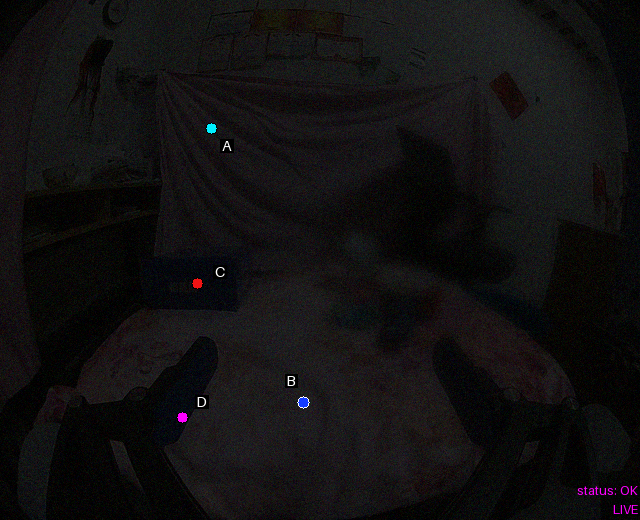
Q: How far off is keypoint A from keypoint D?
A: 1.333 m
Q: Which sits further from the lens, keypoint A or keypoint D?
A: Keypoint A
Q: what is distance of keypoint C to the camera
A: 0.317 m
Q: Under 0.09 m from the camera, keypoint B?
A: No
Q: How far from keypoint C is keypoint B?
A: 0.219 m
